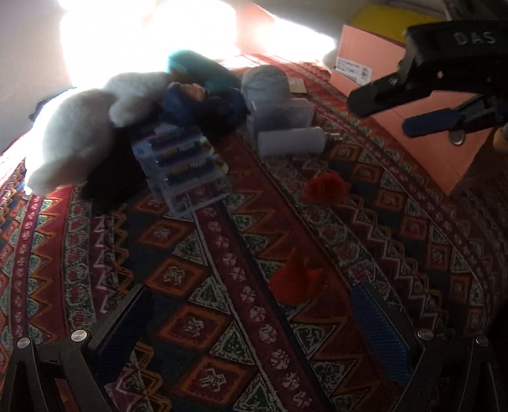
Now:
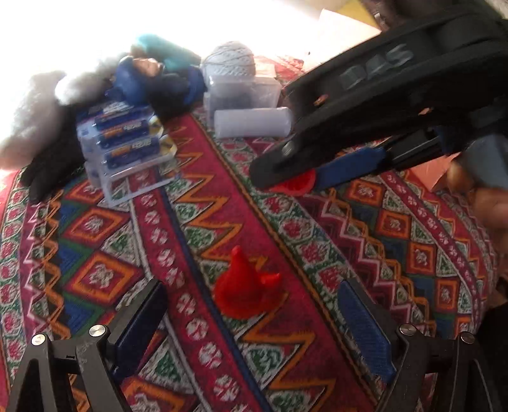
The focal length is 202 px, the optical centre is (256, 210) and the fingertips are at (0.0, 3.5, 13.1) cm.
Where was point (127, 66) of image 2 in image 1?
[176, 92]
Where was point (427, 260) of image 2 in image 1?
[442, 258]
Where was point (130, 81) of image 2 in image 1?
[180, 107]
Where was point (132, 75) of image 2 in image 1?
[181, 101]
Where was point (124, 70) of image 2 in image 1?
[173, 96]
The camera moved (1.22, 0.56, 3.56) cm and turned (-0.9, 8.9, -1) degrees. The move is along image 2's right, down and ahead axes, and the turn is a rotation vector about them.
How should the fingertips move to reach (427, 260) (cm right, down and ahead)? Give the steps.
Same point in image 1: (442, 258)
Lens distortion: too large to triangulate
Depth ≈ 11.7 cm
Right of the camera ≈ 13.9 cm
Down from the camera ≈ 4.1 cm
From the fingertips = (right, down, depth) - fingertips = (13.9, 4.1, 11.7) - (0.0, 3.5, 13.1) = (13.9, 0.6, -1.4) cm
Is that point where the fingertips would close? no
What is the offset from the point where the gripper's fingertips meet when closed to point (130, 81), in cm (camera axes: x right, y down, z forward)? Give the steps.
Same point in image 1: (180, 107)
Lens distortion: too large to triangulate
Depth ≈ 13.5 cm
Right of the camera ≈ -12.2 cm
Down from the camera ≈ -12.4 cm
From the fingertips = (right, down, depth) - fingertips = (-12.2, -12.4, 13.5) - (0.0, 3.5, 13.1) = (-12.2, -15.9, 0.4) cm
Is that point where the fingertips would close? no
